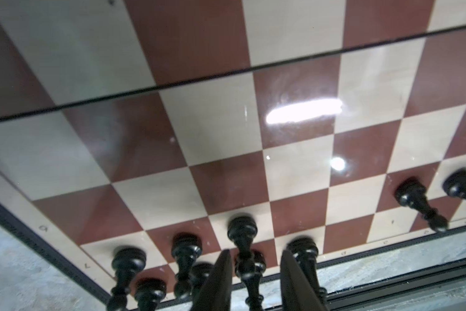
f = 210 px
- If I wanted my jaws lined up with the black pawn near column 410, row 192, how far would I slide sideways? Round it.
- right by 8 centimeters
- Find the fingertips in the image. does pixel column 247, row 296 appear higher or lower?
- lower
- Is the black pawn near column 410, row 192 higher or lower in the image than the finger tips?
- higher
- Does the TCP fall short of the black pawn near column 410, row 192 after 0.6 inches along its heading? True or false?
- true
